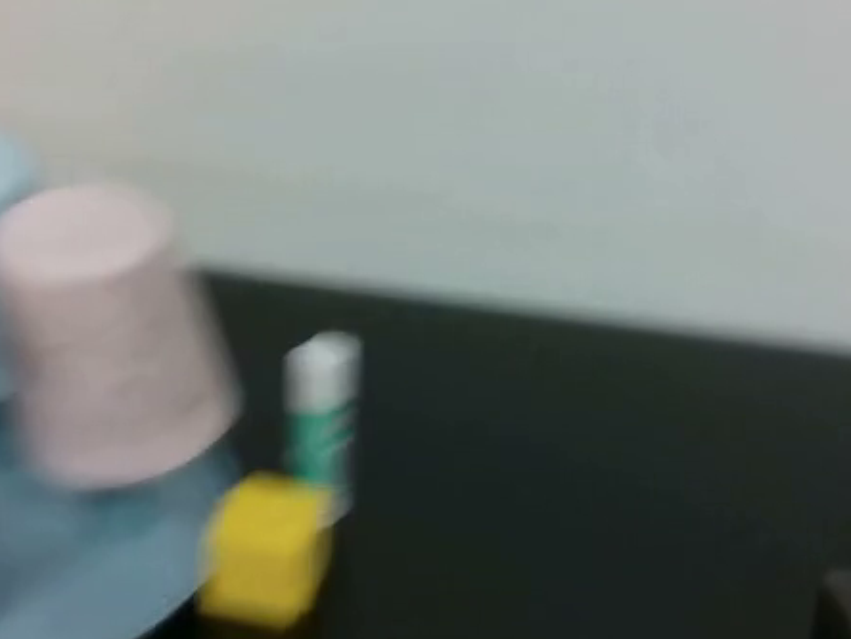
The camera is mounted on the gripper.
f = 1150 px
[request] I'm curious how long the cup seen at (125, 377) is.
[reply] 9.1cm
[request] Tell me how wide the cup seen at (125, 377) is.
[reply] 5.7cm
